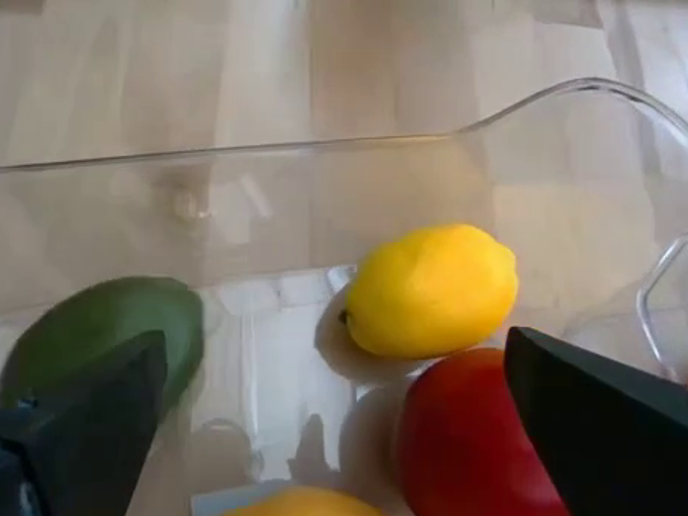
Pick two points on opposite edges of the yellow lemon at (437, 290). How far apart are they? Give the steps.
Actual size ≈ 6.2 cm
Endpoints: (346, 303), (517, 280)
Apparent size = √((517 - 346)² + (303 - 280)²) = 173 px
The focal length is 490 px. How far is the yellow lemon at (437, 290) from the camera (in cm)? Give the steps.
Depth = focal length × actual size / apparent size = 490 × 6.2 / 173 = 17.6 cm
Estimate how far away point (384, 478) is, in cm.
19.3
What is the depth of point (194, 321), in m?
0.165
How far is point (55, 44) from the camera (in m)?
0.243
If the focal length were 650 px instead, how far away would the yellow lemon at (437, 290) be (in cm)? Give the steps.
Depth = focal length × actual size / apparent size = 650 × 6.2 / 173 = 23.3 cm
